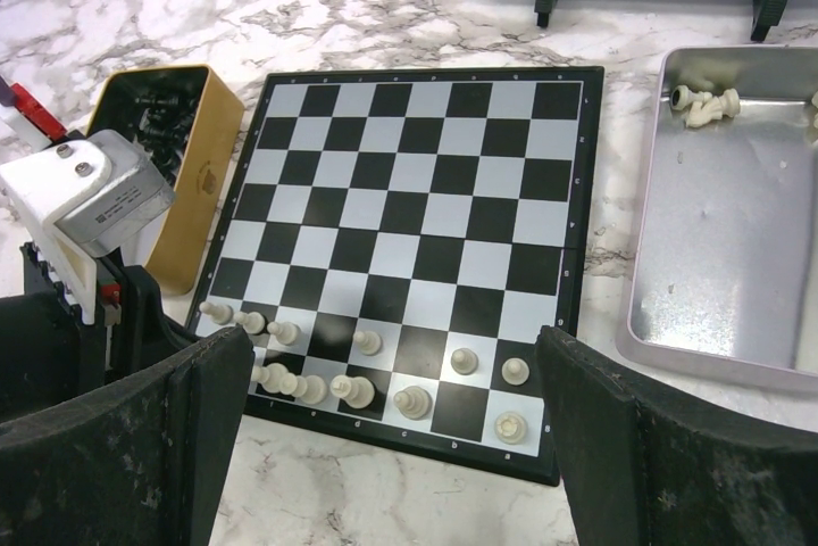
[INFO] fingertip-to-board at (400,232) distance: 8.1 inches
